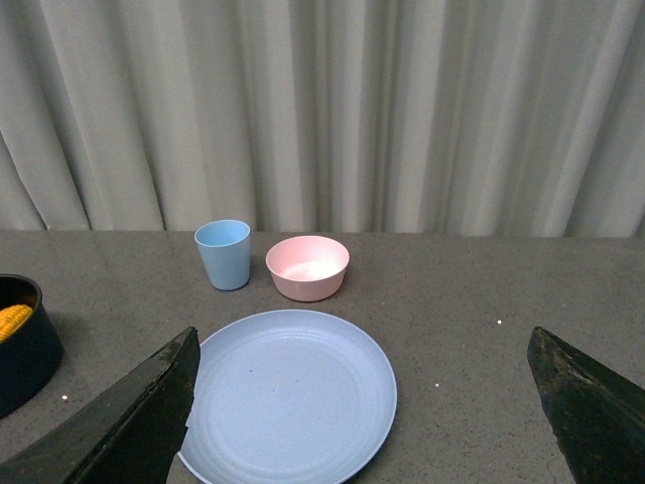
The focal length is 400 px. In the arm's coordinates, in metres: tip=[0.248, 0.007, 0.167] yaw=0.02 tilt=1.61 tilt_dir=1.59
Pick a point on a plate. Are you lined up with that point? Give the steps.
Plate: pixel (294, 405)
Where the gripper would land, going straight down: below the picture
Error right in the picture ≈ -0.045 m
Error up in the picture ≈ 0.205 m
Picture right, in the arm's axes = (cos(yaw), sin(yaw)) = (cos(0.02), sin(0.02)) = (1.000, 0.020)
Picture up, in the arm's axes = (-sin(yaw), cos(yaw)) = (-0.020, 1.000)
Move = error right × picture right + error up × picture up = -0.045 × (1.000, 0.020) + 0.205 × (-0.020, 1.000) = (-0.049, 0.204) m
Goal = tip + move = (0.248, 0.007) + (-0.049, 0.204) = (0.199, 0.211) m
Distance to move = √((-0.049)² + 0.204²) = 0.210 m
Lined up (within 0.02 m)? 0.210 ≥ 0.02, so no
